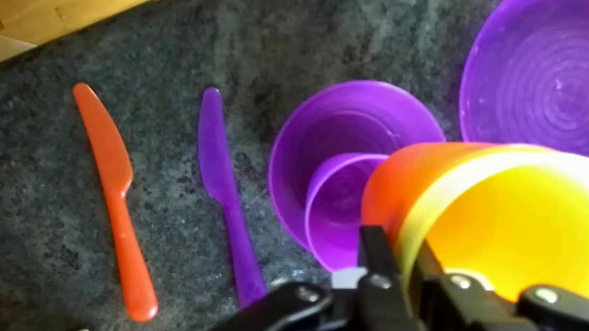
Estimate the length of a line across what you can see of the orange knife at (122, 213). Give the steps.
Actual span ≈ 16.8 cm
Opposite edges: (92, 90), (149, 320)
Apparent span = √((149 - 92)² + (320 - 90)²) = 237 px
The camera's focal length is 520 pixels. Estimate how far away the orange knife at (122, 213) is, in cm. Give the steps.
Distance = focal length × actual span / apparent span = 520 × 16.8 / 237 = 36.9 cm
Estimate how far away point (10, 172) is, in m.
0.361
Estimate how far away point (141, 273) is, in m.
0.378
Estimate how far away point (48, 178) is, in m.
0.364
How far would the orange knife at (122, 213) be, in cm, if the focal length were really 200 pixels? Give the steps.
Distance = focal length × actual span / apparent span = 200 × 16.8 / 237 = 14.2 cm
